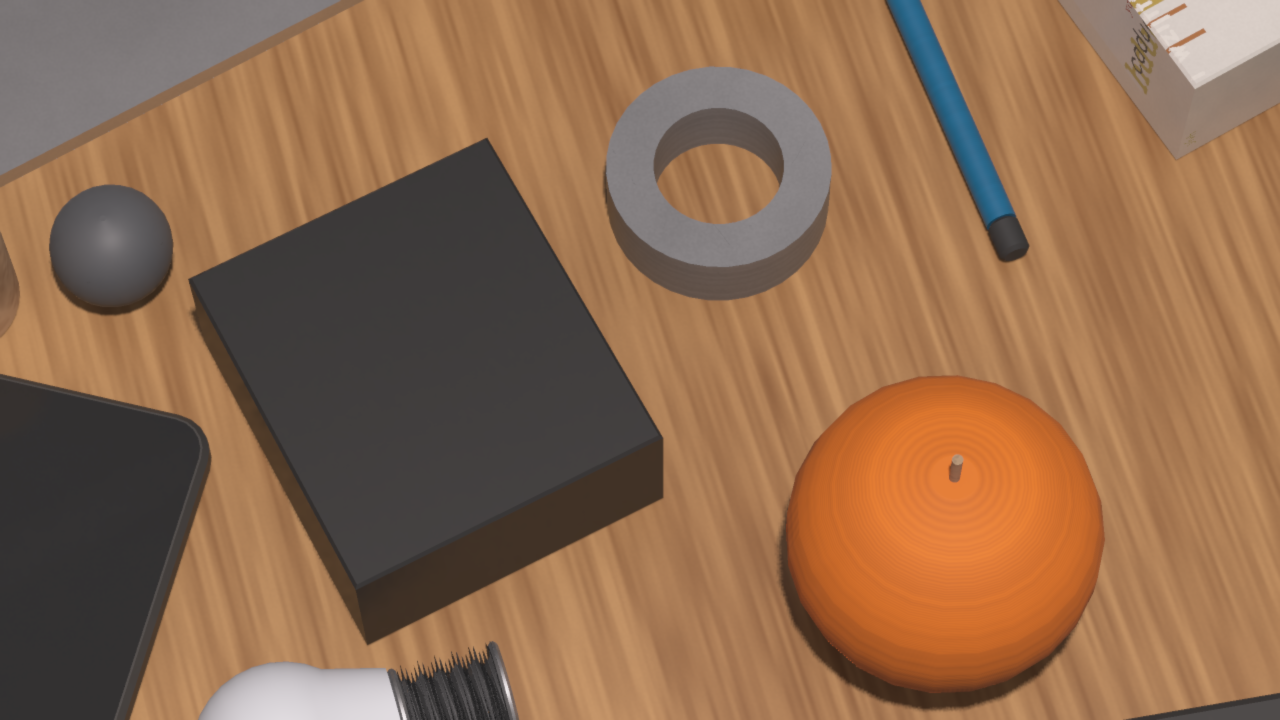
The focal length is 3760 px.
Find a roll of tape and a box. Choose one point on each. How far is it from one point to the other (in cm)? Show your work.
Roll of tape: at (727, 120), depth ≈ 93.1 cm
Box: at (429, 389), depth ≈ 87.4 cm
Gap in the image plane ≈ 9.7 cm
Depth gap = 93.1 − 87.4 = 5.7 cm
Total distance = √(gap in the image plane² + depth gap²) = √(9.7² + 5.7²) = 11.3 cm
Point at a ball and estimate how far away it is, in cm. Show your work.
Pixel: (111, 245)
Opposite edges: (49, 246), (172, 246)
Apparent size = 172 − 49 = 123 px
True size ≈ 2.9 cm
Distance = focal length × true size / apparent size = 3760 × 2.9 / 123 = 88.7 cm
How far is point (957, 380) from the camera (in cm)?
85.5
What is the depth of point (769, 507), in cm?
90.2
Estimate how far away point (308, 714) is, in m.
0.838
